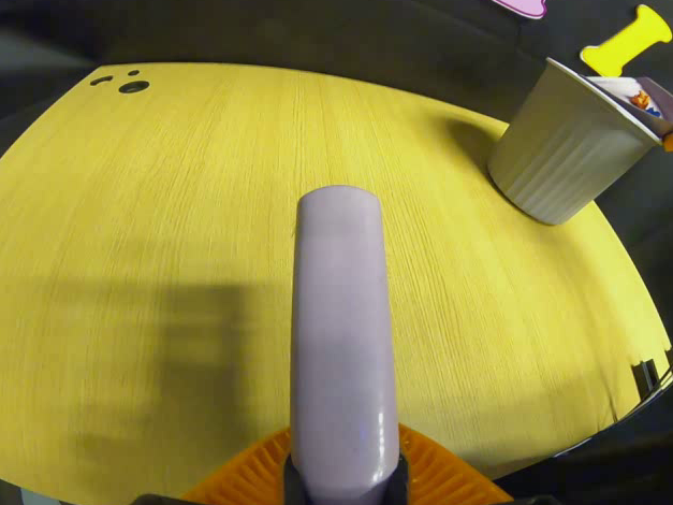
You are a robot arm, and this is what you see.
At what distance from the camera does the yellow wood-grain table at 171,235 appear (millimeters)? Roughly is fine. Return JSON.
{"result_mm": 303}
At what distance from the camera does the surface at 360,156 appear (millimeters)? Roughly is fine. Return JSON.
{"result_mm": 459}
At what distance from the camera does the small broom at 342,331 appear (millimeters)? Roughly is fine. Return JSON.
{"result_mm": 116}
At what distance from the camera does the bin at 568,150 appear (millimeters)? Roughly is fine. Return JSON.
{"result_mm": 364}
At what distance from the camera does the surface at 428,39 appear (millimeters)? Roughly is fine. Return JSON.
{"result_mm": 507}
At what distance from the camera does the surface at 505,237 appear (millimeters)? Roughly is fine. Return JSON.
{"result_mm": 439}
